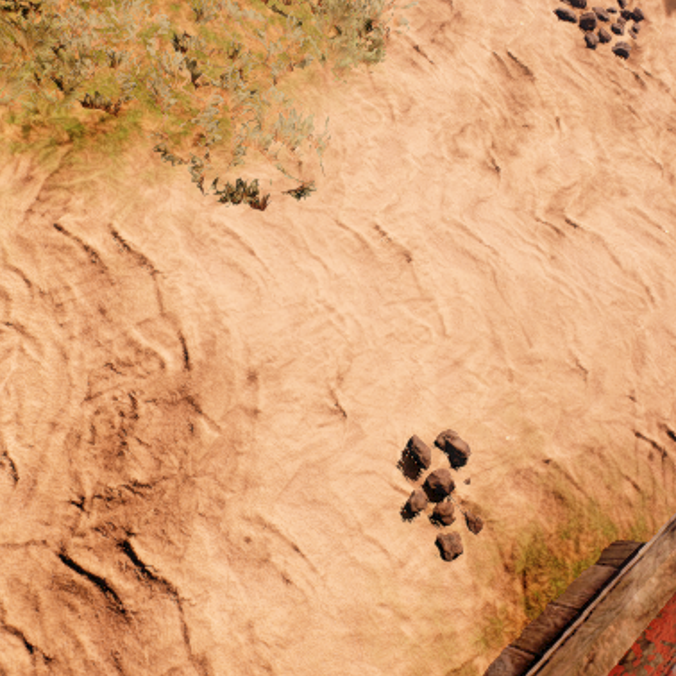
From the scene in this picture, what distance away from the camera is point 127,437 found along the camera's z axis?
2556 millimetres

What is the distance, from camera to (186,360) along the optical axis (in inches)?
107

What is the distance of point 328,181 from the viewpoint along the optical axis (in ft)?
10.5

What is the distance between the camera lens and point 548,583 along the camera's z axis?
279 cm

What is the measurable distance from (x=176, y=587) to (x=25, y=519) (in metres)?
0.64

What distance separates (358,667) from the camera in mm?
2534

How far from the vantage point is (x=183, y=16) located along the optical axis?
3.12 metres

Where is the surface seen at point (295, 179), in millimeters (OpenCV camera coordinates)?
(-228, -877, 3045)

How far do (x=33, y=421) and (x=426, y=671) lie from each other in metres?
1.90

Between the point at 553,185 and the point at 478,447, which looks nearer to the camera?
the point at 478,447

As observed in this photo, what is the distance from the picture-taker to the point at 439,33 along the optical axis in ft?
12.6

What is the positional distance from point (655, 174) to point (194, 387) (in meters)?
3.60

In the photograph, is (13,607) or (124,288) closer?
(13,607)

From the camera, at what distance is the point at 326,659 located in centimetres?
253

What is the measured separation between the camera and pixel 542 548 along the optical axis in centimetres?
282

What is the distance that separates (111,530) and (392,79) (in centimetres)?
297

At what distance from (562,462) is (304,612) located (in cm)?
143

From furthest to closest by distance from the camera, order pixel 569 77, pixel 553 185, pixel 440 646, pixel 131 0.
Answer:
1. pixel 569 77
2. pixel 553 185
3. pixel 131 0
4. pixel 440 646

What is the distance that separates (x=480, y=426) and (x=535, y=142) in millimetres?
2132

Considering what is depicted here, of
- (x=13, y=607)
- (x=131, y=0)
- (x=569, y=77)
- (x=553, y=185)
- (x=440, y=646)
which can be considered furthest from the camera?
(x=569, y=77)

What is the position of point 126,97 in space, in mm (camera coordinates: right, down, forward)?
(-1100, -1259, 2864)

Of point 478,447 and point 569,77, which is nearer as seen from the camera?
point 478,447

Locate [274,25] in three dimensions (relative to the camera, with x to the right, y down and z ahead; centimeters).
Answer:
(-39, -194, 332)
